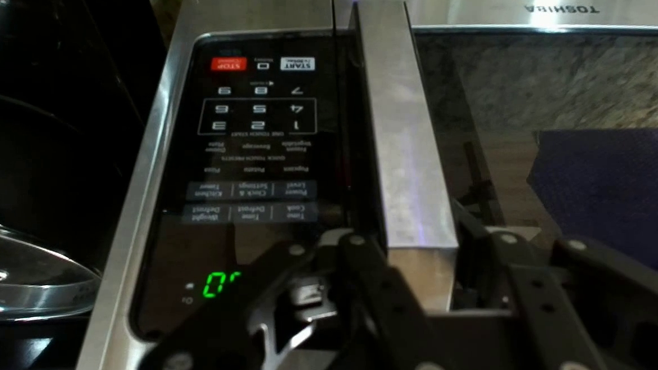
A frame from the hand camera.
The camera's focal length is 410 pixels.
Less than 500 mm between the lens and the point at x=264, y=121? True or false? True.
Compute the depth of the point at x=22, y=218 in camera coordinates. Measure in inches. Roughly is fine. ~12 in.
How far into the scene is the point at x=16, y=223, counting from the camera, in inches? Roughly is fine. ~12 in.
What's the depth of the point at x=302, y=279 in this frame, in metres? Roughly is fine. ~0.11 m.
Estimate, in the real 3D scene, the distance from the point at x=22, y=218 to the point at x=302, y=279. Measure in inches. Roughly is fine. ~11 in.
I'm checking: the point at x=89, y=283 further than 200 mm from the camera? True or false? True.
